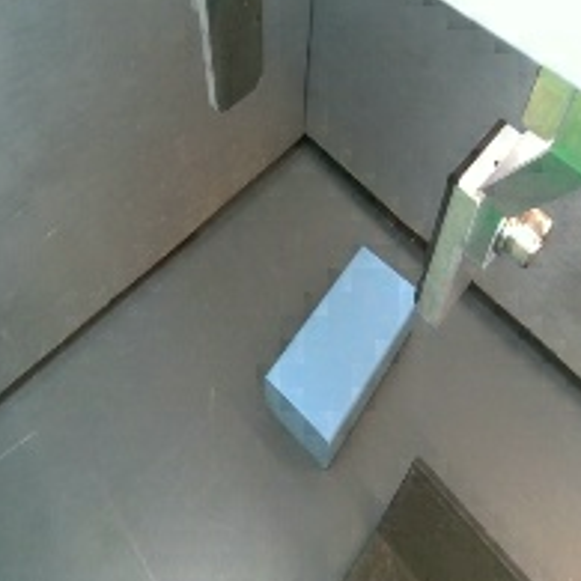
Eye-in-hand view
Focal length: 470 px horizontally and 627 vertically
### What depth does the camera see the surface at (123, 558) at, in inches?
The surface at (123, 558) sits about 10.3 inches away.

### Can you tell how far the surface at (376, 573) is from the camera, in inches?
The depth is 9.9 inches.

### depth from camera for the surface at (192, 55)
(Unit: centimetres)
The depth is 34.8 centimetres.

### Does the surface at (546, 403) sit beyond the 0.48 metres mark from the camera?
Nope.

